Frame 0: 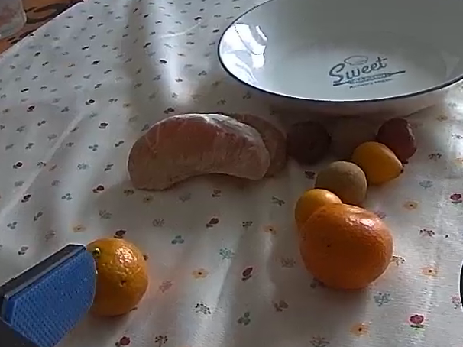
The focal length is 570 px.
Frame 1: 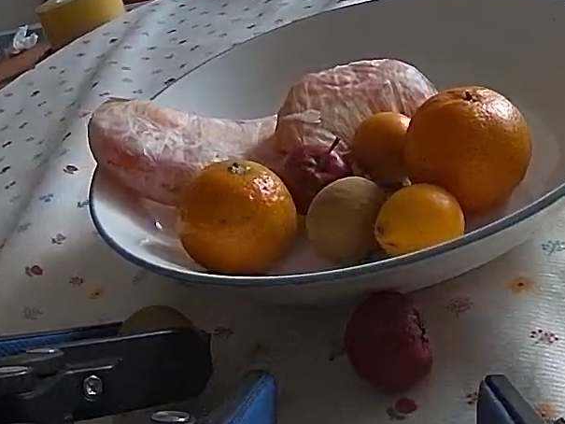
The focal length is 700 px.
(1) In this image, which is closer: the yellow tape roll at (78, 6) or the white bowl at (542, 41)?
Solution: The white bowl
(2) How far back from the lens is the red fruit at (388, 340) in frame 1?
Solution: About 17.4 cm
